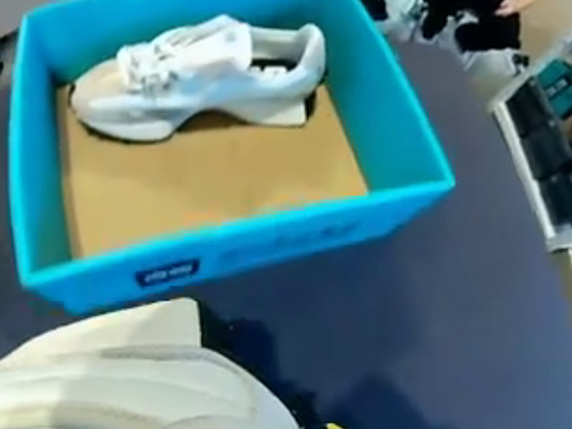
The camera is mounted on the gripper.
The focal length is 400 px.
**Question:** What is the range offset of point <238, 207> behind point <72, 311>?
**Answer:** 9.6 cm

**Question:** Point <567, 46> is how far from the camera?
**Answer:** 127.9 cm

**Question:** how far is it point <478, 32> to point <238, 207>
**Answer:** 162.4 cm

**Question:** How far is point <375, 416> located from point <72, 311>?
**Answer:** 34.0 cm

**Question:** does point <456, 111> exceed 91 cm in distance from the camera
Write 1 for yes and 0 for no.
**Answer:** 0

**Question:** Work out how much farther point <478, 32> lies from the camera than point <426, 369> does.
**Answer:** 107.8 cm

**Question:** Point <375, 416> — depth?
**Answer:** 38.6 cm

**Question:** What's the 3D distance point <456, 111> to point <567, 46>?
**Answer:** 127.9 cm

